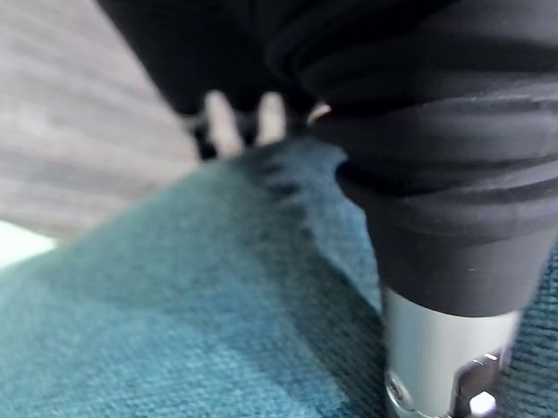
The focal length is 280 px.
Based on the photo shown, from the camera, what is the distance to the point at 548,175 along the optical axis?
6.1 centimetres

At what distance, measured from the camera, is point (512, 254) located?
65 millimetres

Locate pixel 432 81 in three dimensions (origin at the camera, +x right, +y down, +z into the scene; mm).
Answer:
(30, -25, 56)

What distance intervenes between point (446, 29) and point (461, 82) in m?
0.010

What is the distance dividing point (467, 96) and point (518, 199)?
0.025 meters

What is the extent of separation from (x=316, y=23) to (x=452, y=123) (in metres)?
0.036

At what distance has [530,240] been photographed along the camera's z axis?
0.214ft

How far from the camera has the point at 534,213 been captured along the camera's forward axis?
0.195ft

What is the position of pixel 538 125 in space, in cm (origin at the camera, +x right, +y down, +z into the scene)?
(5.0, -1.6, 5.3)

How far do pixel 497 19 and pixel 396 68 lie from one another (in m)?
0.017

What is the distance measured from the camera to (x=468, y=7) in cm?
4.9

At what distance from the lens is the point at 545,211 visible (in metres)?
0.060

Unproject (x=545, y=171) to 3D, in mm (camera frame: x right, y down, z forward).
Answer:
(58, -8, 60)

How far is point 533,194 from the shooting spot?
6.0cm

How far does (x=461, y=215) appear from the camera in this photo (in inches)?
2.56

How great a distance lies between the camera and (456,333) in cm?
6.5
